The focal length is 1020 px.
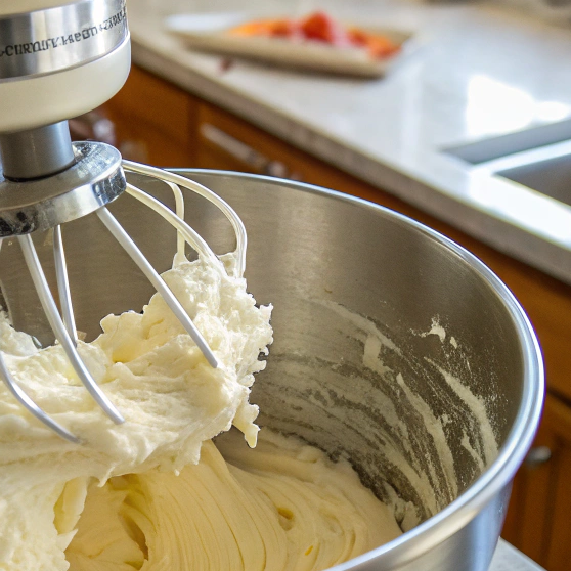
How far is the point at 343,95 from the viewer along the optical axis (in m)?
1.49

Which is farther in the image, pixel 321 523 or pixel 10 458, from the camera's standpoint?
pixel 321 523

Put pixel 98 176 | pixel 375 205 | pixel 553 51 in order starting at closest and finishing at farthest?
1. pixel 98 176
2. pixel 375 205
3. pixel 553 51

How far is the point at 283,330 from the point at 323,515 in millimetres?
125

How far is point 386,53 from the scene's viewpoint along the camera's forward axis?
159cm

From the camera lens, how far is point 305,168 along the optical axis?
1422 millimetres

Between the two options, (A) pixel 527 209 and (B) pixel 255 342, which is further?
(A) pixel 527 209

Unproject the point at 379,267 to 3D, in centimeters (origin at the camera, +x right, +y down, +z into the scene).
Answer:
(6, -1, 63)

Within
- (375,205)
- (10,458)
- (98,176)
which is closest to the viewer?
(98,176)

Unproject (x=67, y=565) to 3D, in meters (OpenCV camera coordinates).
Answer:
(-0.11, 0.14, 0.52)

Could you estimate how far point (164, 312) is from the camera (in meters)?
0.59

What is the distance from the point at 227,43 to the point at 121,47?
1236 mm

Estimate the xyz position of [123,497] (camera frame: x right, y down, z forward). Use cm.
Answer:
(-10, 13, 64)

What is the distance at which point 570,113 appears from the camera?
4.72ft

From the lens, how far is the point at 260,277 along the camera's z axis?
26.7 inches

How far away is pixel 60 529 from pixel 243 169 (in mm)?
1045

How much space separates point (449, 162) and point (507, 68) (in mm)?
436

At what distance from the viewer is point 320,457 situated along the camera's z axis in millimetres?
709

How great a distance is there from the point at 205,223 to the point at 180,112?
1065 millimetres

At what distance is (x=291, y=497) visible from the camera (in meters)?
0.67

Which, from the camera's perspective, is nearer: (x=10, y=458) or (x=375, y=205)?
(x=10, y=458)

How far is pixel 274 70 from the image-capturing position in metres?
1.61

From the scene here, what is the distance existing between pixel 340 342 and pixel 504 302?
7.0 inches
